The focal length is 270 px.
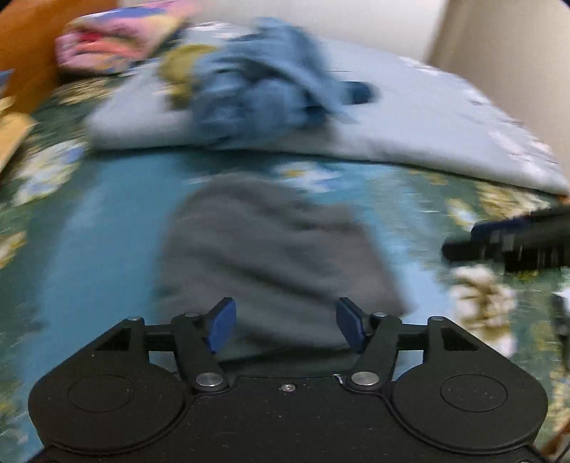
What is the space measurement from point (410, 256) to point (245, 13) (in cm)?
165.0

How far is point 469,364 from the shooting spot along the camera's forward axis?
57mm

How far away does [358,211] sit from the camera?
394 millimetres

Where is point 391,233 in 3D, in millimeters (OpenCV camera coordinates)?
(151, -5, 373)

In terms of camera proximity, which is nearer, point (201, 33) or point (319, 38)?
point (201, 33)

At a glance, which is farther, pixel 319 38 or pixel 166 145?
pixel 319 38

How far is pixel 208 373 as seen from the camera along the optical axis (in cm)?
6.1

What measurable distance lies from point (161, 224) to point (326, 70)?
351 millimetres

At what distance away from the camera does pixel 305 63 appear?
357mm

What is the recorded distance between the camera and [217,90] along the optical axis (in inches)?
12.45

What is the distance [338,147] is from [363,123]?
93 mm

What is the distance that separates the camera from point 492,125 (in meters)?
0.647

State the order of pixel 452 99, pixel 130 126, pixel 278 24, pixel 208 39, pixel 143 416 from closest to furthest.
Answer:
pixel 143 416
pixel 278 24
pixel 130 126
pixel 452 99
pixel 208 39

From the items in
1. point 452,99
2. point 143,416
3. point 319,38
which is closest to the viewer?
point 143,416

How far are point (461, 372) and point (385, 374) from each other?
2.2 cm

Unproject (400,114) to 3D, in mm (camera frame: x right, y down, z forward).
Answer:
(262, -287, 537)

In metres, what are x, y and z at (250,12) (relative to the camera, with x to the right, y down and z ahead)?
(-0.231, -1.346, 1.158)

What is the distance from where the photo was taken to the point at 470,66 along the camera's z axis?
1939 millimetres

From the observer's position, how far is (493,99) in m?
1.727

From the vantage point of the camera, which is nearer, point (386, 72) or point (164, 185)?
point (164, 185)

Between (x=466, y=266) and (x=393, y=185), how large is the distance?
190 mm

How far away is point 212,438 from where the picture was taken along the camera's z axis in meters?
0.040

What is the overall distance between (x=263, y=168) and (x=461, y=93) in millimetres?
1065
